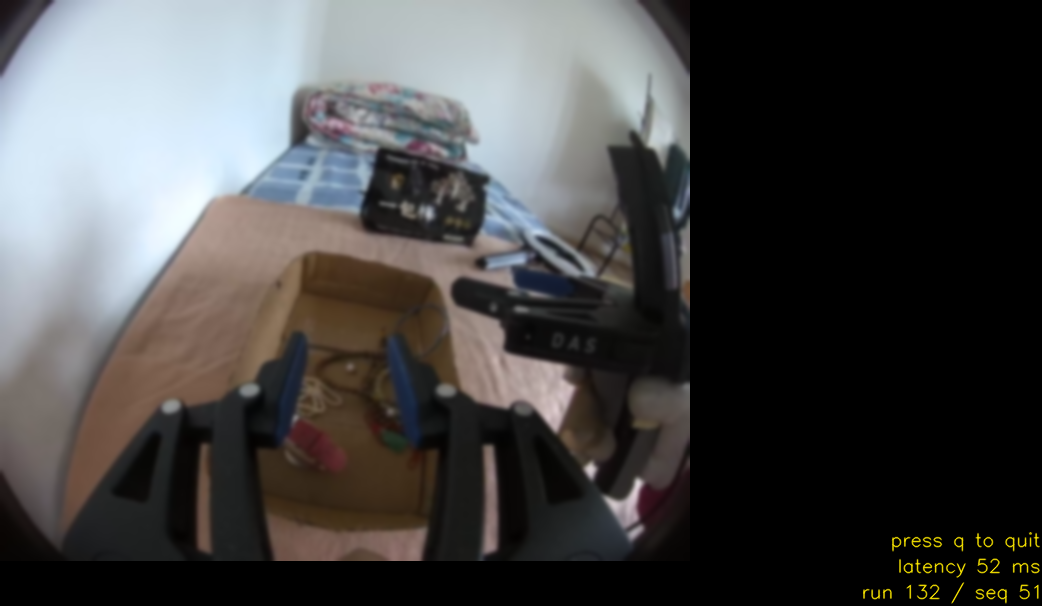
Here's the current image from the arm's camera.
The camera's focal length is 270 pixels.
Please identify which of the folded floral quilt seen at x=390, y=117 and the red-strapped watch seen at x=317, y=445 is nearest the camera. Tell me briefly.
The red-strapped watch, I think.
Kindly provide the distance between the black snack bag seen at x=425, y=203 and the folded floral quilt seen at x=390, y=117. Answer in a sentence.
That's roughly 0.688 metres.
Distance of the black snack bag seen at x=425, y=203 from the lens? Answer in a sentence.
Its depth is about 0.463 metres.
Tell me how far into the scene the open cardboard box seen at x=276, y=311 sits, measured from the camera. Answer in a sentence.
The depth is 0.264 metres.
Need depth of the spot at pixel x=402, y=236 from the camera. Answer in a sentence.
The depth is 0.492 metres.
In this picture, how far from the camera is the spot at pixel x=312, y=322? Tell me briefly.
Estimated at 0.298 metres.
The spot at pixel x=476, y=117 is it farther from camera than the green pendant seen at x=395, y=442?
Yes
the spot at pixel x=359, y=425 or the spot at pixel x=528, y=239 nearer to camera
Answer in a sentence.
That's the spot at pixel x=359, y=425.
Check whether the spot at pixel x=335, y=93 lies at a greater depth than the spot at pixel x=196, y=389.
Yes
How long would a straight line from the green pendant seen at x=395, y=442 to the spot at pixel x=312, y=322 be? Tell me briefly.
roughly 0.160 metres
